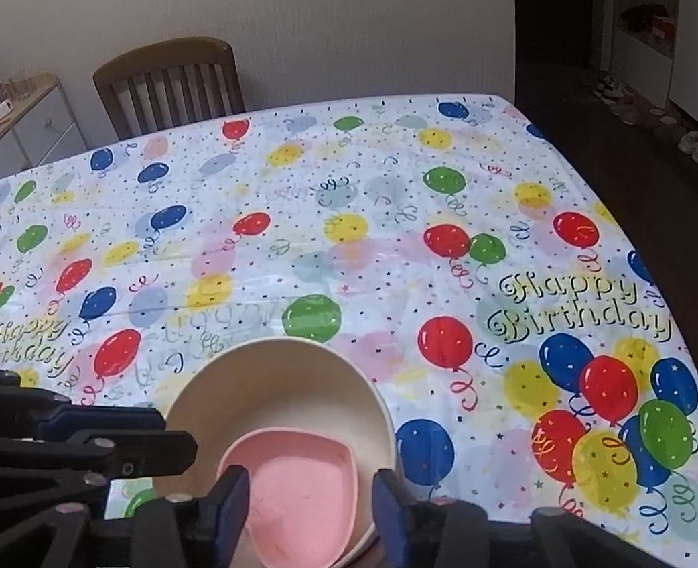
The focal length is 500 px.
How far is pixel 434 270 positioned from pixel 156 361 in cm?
23.5

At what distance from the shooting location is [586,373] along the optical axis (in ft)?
1.049

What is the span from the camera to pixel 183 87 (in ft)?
4.077

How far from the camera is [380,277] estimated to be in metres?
0.410

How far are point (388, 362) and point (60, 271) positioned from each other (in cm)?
37.2

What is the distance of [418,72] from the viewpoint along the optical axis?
1.315m

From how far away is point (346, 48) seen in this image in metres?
1.260

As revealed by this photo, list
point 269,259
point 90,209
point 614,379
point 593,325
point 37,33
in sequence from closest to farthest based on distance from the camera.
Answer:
point 614,379
point 593,325
point 269,259
point 90,209
point 37,33

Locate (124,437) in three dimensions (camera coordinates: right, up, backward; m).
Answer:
(-0.077, -0.051, -0.153)

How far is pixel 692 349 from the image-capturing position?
118.0 cm

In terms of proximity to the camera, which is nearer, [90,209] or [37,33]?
[90,209]

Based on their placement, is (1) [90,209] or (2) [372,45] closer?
(1) [90,209]

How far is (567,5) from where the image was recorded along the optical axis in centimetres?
249.0

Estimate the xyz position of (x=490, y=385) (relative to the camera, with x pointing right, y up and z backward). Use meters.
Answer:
(0.096, -0.066, -0.321)

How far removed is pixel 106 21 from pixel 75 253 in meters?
0.993

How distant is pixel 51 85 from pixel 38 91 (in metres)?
0.044

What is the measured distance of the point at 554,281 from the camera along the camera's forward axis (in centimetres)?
38.8

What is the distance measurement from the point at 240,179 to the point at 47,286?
9.74 inches

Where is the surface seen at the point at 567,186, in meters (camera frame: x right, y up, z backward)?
(0.231, 0.109, -0.489)

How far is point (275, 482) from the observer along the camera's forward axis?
0.238 metres

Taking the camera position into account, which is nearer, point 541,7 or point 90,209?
point 90,209

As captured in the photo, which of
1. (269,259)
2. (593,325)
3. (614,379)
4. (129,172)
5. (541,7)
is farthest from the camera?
(541,7)

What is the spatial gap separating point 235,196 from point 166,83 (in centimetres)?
92.3
